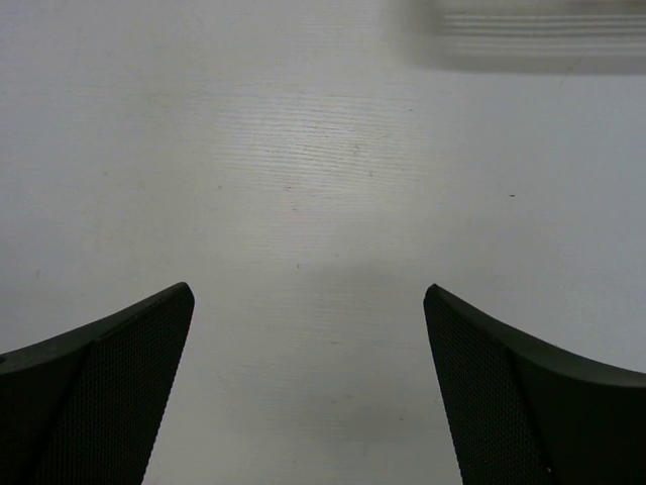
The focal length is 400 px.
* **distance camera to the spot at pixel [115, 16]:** 38.0 cm
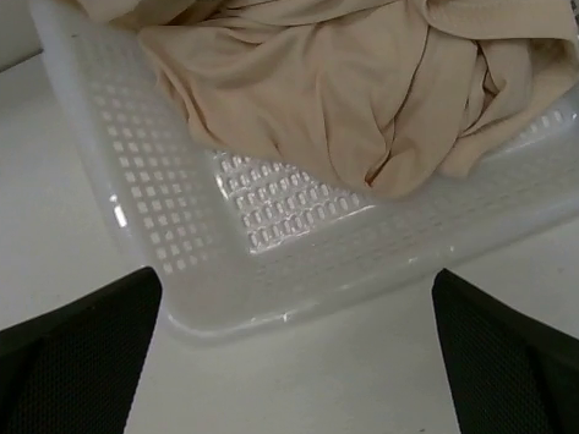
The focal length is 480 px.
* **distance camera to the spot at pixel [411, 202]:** 35.1 cm
